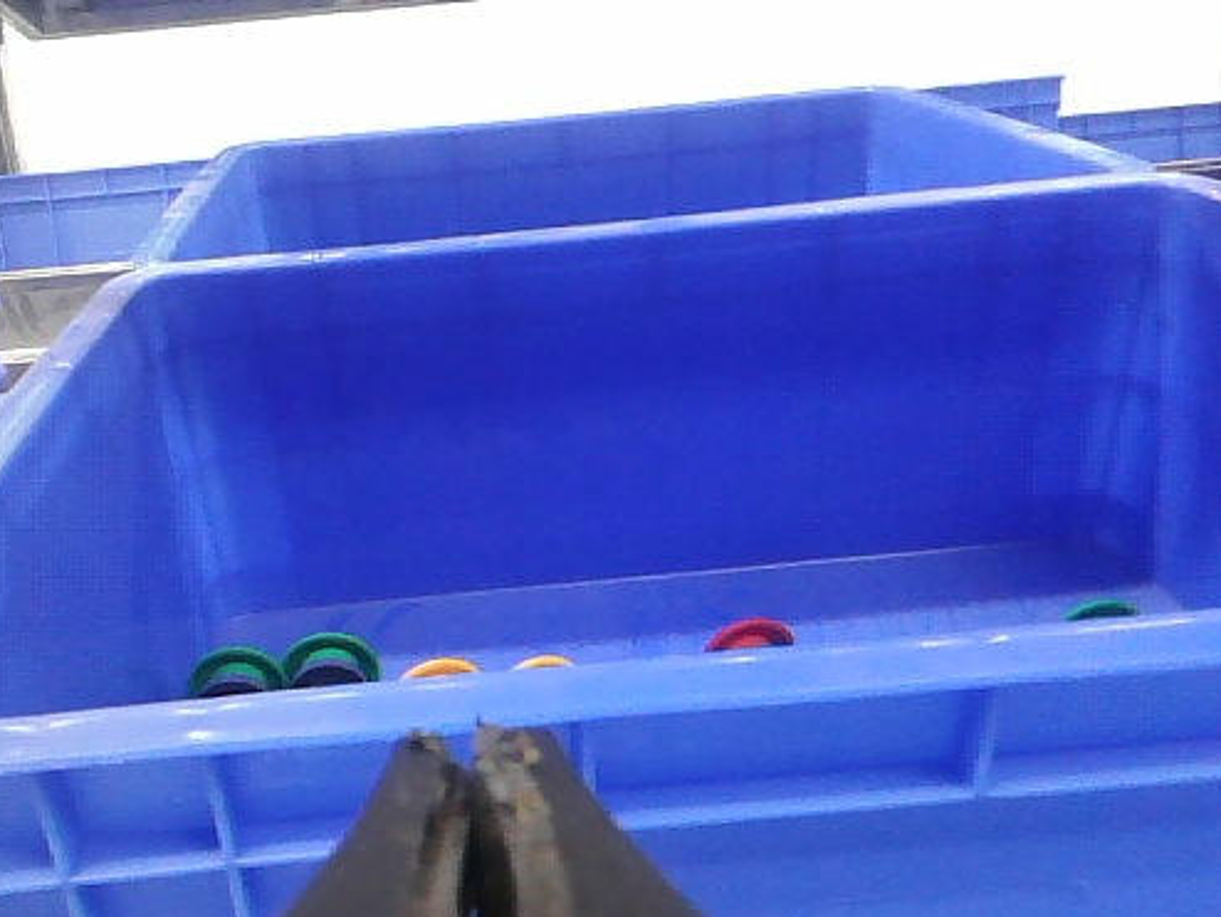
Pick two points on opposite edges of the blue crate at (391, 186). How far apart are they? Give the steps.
Actual size ~ 43.1 cm
Edge pixels: (172, 208), (1036, 128)
Size in pixels = sqrt((1036 - 172)**2 + (208 - 128)**2) = 868 px
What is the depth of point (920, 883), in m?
0.23
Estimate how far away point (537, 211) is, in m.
0.78
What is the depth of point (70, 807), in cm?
20.9
